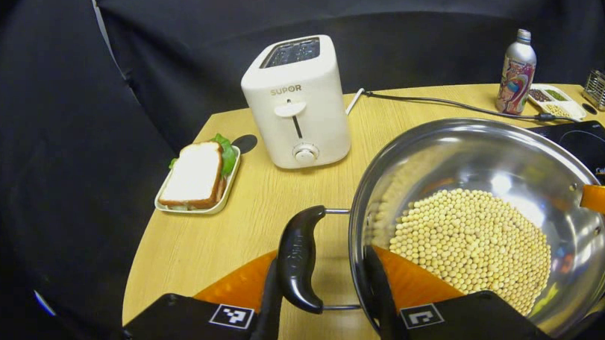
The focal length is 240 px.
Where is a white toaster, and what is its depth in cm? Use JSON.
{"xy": [298, 100], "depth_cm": 25.9}
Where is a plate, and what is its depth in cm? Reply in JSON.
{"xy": [209, 211], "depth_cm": 27.3}
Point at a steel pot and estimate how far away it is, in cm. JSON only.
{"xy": [492, 164], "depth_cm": 21.8}
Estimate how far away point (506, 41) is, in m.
0.507
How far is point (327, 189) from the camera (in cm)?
30.5
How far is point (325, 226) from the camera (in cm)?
26.1
